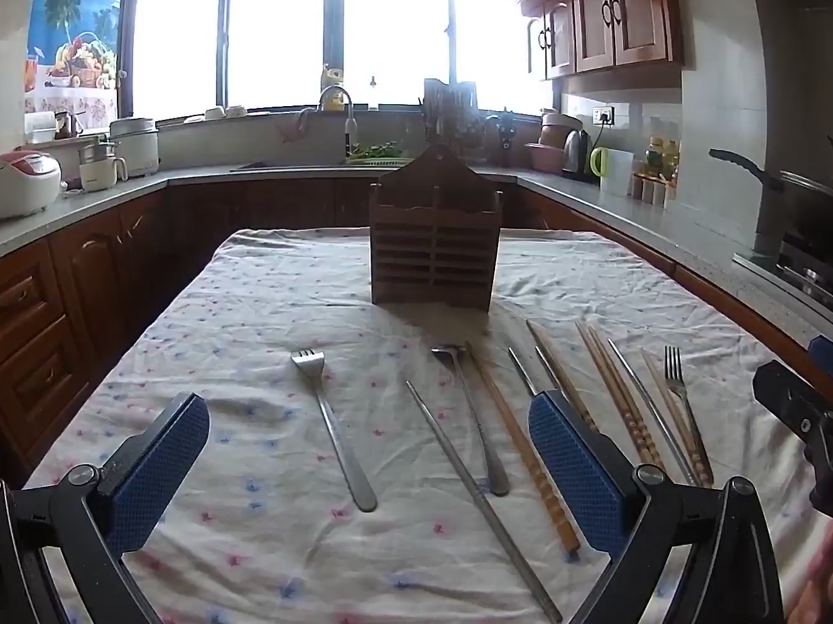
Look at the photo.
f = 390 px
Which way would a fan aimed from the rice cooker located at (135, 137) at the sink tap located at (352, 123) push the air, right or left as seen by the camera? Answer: right
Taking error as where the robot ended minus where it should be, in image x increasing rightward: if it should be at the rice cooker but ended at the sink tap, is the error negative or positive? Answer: positive
